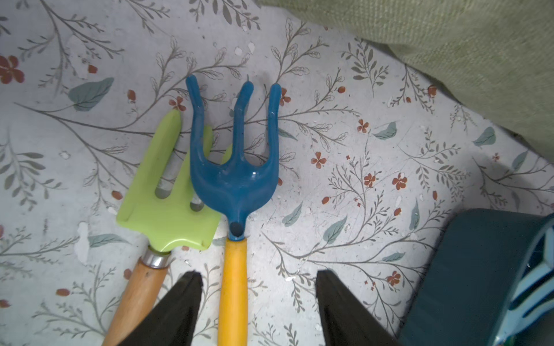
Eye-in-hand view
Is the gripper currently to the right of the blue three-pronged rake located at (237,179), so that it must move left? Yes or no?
yes

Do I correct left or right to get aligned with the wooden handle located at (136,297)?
left

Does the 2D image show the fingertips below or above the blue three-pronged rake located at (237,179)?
below

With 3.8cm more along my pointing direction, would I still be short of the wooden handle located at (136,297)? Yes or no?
no

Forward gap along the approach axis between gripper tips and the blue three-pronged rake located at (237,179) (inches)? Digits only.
2.6

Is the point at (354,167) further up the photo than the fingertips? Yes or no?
yes

